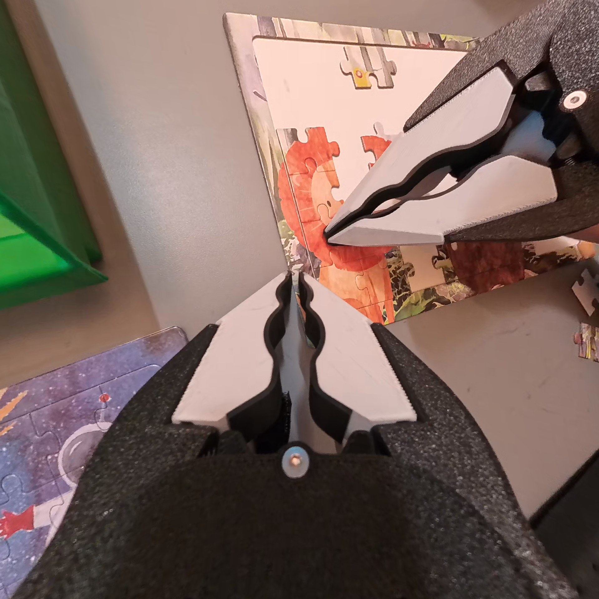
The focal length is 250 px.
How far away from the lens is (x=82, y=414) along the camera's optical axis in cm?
11.7

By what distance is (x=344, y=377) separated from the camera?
7.4 cm

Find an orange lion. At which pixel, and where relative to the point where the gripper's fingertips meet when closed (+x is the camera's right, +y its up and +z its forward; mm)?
[311,200], offset (8, 50, 11)

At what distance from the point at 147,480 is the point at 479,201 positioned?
0.492 feet

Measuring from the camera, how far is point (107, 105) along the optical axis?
135mm

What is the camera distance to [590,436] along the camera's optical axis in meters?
0.218

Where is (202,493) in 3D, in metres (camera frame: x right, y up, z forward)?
(-0.018, -0.036, 0.047)

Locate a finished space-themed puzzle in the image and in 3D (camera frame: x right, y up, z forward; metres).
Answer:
(55, 421), at (-0.110, -0.055, 0.113)

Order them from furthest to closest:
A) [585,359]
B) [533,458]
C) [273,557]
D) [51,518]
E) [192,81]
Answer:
[585,359]
[533,458]
[192,81]
[51,518]
[273,557]

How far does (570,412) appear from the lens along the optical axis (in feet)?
0.703

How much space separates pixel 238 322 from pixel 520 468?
248 mm

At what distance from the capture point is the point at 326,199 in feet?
0.549

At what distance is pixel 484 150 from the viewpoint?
4.63 inches

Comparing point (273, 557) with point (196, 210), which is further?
point (196, 210)

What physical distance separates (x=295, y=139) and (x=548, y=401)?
0.285m

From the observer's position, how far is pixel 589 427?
21.9 cm

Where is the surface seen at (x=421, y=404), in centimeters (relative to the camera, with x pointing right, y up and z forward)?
(3.3, -2.8, 6.7)

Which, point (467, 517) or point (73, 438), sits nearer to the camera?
point (467, 517)

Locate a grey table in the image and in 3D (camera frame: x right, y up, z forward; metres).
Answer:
(168, 168), at (-0.074, 0.074, 0.141)

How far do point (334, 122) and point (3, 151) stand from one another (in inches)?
6.78
